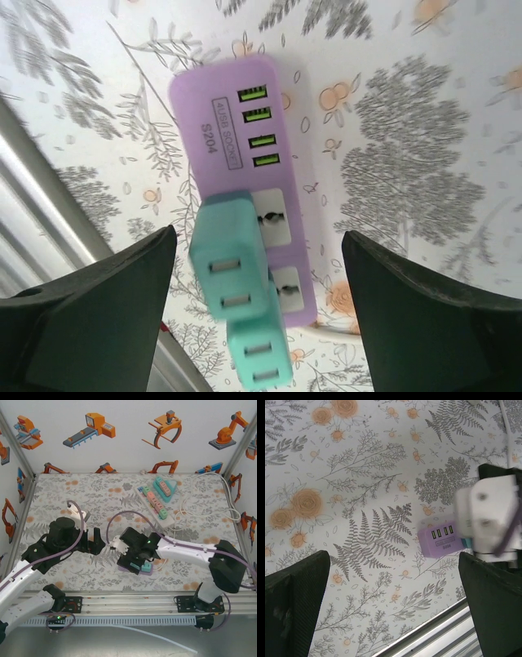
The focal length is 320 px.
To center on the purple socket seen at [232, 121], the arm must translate left.
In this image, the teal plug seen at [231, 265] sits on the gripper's left.
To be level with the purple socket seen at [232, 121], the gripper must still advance 0.036m.
